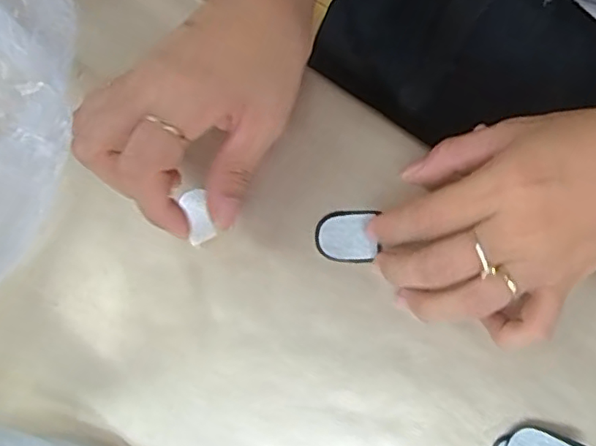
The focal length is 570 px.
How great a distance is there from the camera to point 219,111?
250mm

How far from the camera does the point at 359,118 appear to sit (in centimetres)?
31.2

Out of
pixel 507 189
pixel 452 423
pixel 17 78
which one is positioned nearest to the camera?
pixel 507 189

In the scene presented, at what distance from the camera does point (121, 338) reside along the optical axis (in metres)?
0.302

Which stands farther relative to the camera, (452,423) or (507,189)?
(452,423)

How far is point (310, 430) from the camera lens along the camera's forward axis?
10.81 inches

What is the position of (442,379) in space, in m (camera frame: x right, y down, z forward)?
(0.070, 0.076, 0.268)

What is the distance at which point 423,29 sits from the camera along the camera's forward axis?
386mm

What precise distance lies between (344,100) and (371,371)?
0.146 metres

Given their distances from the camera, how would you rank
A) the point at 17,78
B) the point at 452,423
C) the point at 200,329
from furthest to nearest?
1. the point at 17,78
2. the point at 200,329
3. the point at 452,423

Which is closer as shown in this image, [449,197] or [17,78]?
[449,197]

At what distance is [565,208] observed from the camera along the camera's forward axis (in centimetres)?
22.8

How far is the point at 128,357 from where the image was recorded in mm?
298

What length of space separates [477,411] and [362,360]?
60 mm

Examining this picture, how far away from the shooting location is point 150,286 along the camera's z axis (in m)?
0.306

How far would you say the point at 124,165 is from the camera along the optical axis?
239 millimetres

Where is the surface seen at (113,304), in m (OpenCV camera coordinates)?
(-0.096, 0.043, 0.309)

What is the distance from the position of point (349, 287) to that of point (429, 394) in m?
0.065

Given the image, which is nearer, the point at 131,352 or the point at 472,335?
the point at 472,335

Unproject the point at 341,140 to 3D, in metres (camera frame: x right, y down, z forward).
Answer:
(0.025, -0.045, 0.311)

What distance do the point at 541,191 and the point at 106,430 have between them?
23.8cm

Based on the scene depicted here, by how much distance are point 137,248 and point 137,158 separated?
0.087 m
